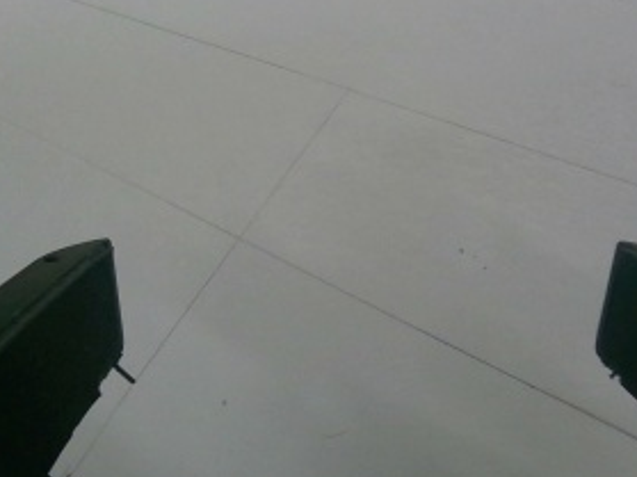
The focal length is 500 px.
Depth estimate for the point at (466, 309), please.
roughly 0.182 meters

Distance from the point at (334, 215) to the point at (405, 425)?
roughly 0.087 meters

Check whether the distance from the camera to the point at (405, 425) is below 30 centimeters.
yes

